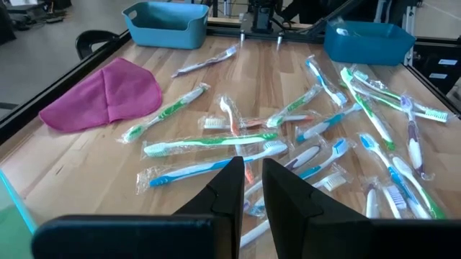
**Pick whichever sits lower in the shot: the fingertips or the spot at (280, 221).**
the spot at (280, 221)

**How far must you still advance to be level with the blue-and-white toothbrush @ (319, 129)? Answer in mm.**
254

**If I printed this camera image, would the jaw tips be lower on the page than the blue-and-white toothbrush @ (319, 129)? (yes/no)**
yes

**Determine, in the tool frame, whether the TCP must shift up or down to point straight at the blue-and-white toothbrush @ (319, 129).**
down

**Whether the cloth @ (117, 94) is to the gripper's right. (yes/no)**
no

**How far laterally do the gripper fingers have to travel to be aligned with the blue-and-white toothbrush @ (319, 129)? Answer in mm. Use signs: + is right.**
128

